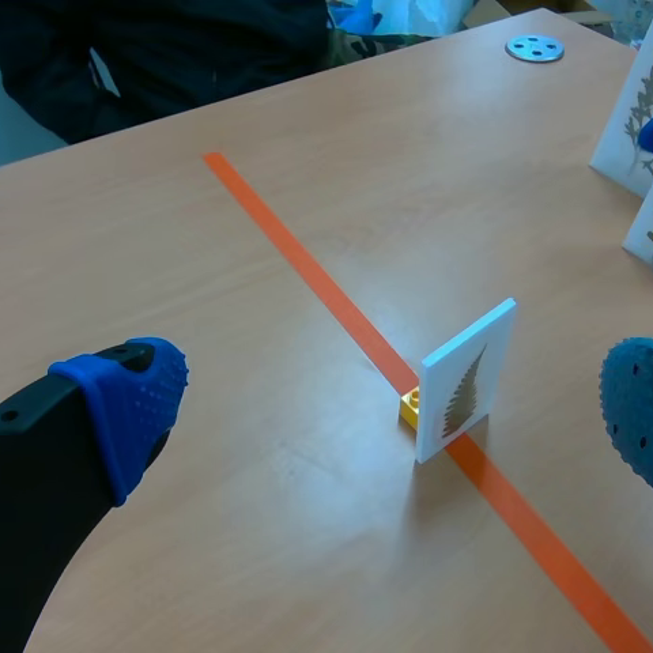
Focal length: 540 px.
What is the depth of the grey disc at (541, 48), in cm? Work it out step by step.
True size ≈ 7.1 cm
Edges: (506, 48), (563, 48)
Size in pixels = 563 - 506 = 57 px
Depth = focal length · true size / size in pixels = 540 · 7.1 / 57 = 67.3 cm
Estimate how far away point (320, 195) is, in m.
0.49
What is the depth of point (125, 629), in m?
0.28
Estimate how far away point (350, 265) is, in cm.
43.7
